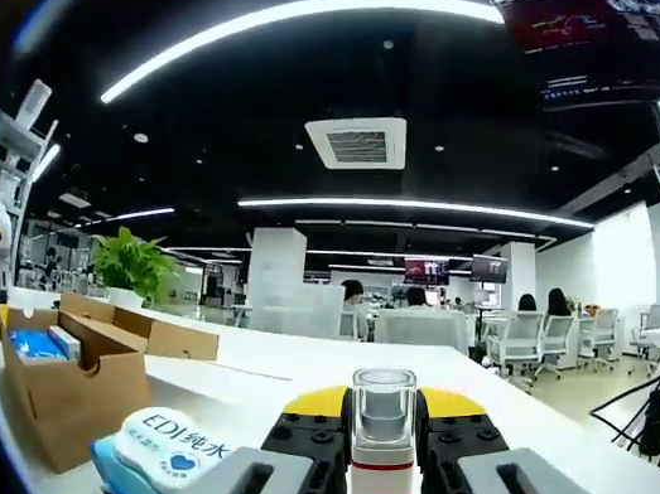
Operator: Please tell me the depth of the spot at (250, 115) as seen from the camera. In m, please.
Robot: Looks like 2.48 meters.
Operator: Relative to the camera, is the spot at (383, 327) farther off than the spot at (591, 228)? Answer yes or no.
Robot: No.
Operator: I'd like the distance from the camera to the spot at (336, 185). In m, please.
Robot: The camera is 3.74 meters from the spot at (336, 185).
